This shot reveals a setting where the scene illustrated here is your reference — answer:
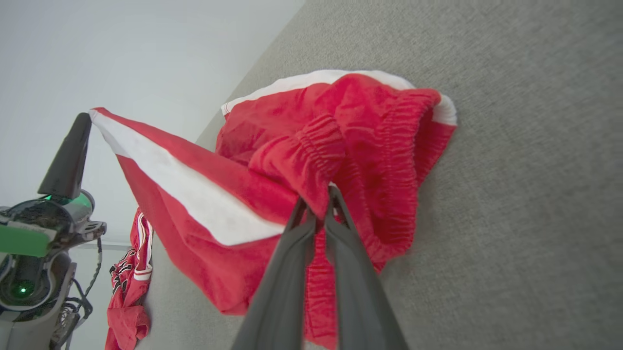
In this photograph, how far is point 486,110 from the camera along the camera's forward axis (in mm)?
106

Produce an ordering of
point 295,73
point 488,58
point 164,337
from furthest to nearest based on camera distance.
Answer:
point 164,337
point 295,73
point 488,58

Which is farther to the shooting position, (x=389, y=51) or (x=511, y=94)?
(x=389, y=51)

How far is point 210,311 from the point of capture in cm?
23.0

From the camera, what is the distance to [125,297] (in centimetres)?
39.1

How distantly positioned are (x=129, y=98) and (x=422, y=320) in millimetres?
618

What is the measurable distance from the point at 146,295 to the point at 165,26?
0.451 meters

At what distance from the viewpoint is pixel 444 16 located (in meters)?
0.131

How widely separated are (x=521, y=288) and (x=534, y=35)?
0.106m

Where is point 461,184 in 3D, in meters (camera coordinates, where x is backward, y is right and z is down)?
(-0.106, 0.067, 0.005)

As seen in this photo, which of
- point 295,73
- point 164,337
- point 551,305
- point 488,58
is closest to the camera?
point 551,305

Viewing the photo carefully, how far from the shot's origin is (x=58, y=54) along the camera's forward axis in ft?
1.281

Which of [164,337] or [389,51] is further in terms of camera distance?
[164,337]

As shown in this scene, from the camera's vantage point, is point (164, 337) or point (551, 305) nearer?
point (551, 305)

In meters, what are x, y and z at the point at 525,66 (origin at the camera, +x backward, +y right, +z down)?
(-0.099, 0.092, -0.046)

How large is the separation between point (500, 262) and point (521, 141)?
4.9cm

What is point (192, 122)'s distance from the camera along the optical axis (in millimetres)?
574

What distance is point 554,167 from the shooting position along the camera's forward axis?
3.40 inches

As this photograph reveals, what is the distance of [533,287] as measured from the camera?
0.085 m

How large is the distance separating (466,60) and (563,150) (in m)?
0.060

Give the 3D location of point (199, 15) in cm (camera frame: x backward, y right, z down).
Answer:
(-38.7, -18.5, -26.2)

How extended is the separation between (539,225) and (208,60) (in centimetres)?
52.4

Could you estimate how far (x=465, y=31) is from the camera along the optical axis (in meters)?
0.120
